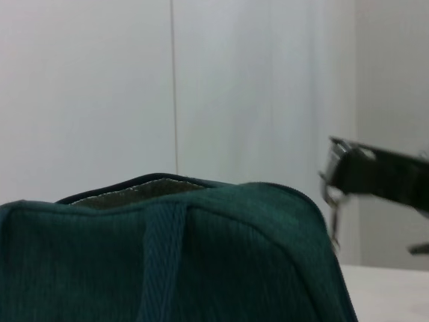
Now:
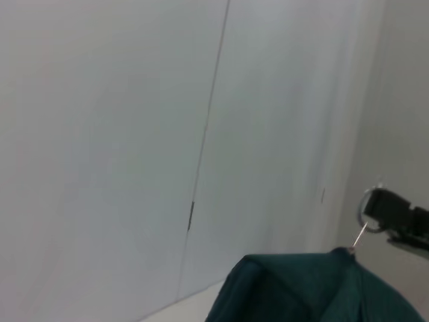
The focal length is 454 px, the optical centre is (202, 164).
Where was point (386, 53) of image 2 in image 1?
[364, 32]
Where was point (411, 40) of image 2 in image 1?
[384, 13]
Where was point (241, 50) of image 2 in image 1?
[194, 54]
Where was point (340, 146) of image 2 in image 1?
[336, 127]
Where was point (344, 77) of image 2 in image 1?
[321, 62]
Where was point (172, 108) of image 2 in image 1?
[135, 113]
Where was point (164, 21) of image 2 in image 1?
[108, 41]
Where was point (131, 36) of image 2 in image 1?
[79, 58]
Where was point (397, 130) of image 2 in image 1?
[392, 101]
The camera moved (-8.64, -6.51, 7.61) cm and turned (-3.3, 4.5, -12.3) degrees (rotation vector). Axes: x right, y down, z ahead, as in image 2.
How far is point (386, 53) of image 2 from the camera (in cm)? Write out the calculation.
In image 1: (364, 32)
Lens distortion: small
With the camera's turn undone = (364, 32) rotated by (3.3, -4.5, 12.3) degrees = (354, 41)
Disparity in x = 354 − 386 = -32 px
Pixels from centre = 354 − 202 = 152 px
Depth = (focal length × move right − pixels from centre × move ahead) ÷ disparity = (454 × (-8.64) − 152 × 7.61) ÷ (-32) = (-3922.56 − 1156.72) ÷ (-32) = -5079.28 ÷ (-32) = 158.7 cm
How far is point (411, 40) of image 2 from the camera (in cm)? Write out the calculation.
In image 1: (384, 13)
Lens distortion: small
With the camera's turn undone = (384, 13) rotated by (3.3, -4.5, 12.3) degrees = (377, 27)
Disparity in x = 377 − 411 = -34 px
Pixels from centre = 377 − 202 = 175 px
Depth = (focal length × move right − pixels from centre × move ahead) ÷ disparity = (454 × (-8.64) − 175 × 7.61) ÷ (-34) = (-3922.56 − 1331.75) ÷ (-34) = -5254.31 ÷ (-34) = 154.5 cm
